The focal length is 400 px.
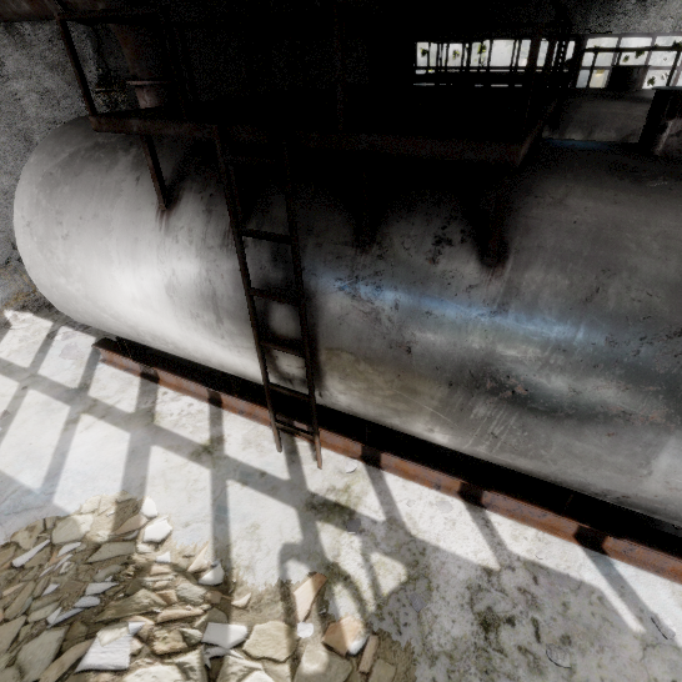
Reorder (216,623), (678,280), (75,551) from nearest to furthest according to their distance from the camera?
1. (678,280)
2. (216,623)
3. (75,551)

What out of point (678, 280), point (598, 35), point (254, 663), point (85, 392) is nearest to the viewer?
point (678, 280)

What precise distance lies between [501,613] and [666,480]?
201cm

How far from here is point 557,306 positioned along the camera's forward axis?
2.90 metres

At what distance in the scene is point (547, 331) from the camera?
9.66 feet

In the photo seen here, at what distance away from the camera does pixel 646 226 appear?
9.01 ft

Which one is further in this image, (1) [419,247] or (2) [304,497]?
(2) [304,497]

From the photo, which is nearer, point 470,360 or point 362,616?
point 470,360

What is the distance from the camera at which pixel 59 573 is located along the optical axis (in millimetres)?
4247

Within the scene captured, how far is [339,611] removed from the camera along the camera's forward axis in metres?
3.96

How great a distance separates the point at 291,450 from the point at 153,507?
173 cm

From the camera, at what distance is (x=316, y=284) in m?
3.76

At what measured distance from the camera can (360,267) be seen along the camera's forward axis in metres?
3.55

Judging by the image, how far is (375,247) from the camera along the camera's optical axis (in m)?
3.50

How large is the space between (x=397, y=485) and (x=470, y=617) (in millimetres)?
1542

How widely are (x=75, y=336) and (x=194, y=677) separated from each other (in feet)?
22.3

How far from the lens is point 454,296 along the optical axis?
3.22 meters

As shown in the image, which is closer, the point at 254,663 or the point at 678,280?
the point at 678,280

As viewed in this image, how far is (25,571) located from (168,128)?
4666 mm

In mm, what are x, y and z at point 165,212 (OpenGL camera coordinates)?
(-1920, 1425, -4499)

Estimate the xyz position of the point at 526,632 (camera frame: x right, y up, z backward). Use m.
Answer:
(1.73, -2.69, -3.69)

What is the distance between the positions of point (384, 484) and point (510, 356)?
2664 mm

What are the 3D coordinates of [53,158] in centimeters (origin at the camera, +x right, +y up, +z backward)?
(-376, 242, -543)
